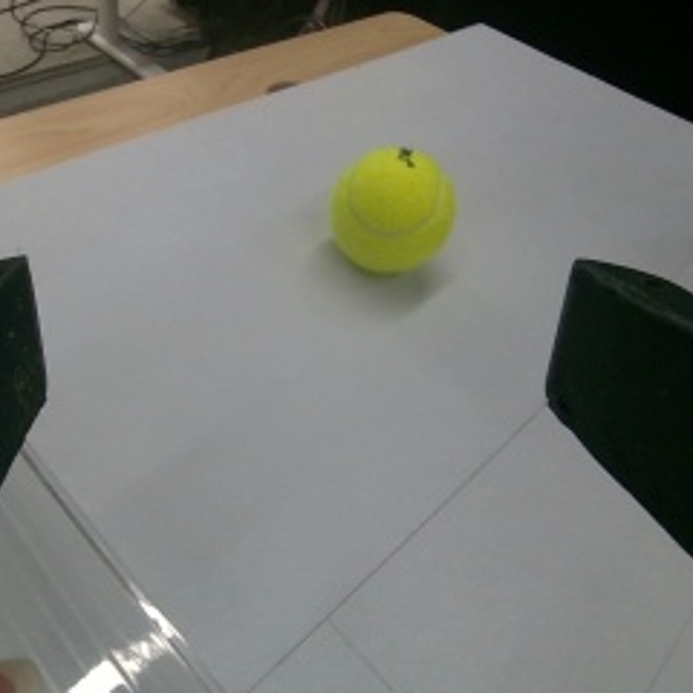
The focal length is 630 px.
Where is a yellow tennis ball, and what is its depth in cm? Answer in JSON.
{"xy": [394, 197], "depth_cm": 31.0}
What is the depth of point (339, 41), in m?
0.624
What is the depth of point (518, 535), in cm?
25.5
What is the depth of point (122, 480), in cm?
24.7
